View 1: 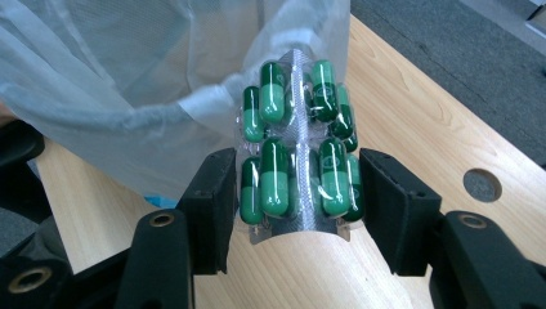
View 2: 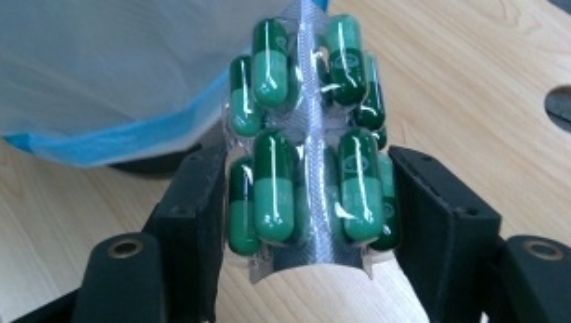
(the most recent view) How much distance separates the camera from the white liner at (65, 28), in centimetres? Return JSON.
{"result_cm": 13.9}
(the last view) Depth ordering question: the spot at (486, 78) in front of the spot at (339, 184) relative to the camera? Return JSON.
{"result": false}
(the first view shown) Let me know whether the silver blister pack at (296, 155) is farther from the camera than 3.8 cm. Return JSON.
{"result": true}
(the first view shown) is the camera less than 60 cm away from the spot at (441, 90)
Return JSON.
{"result": true}
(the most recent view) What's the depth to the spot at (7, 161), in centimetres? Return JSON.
{"result_cm": 35.8}
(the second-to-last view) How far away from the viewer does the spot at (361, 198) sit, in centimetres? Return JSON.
{"result_cm": 8.7}
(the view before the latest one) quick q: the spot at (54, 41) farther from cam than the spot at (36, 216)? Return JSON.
{"result": false}
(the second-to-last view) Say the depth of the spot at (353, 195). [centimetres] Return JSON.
{"result_cm": 8.6}
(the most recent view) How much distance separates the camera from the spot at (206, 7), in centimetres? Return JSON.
{"result_cm": 16.2}
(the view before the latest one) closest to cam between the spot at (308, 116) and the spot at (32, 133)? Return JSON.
{"result": "spot at (308, 116)"}
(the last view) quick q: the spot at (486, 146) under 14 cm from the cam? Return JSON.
{"result": false}
